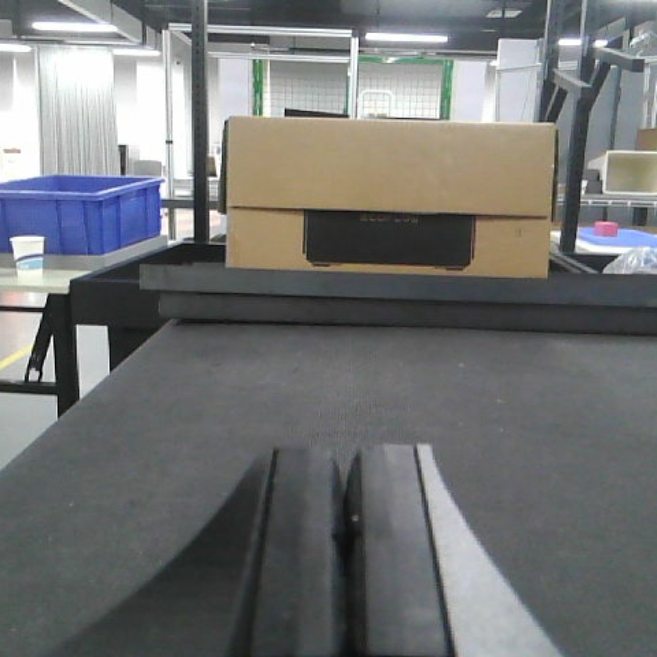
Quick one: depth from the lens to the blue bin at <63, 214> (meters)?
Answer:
1.495m
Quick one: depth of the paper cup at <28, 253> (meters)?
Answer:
1.427m
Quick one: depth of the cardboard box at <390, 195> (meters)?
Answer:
0.937m
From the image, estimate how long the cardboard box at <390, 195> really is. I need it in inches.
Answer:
18.0in
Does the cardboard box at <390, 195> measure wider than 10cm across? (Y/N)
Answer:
Y
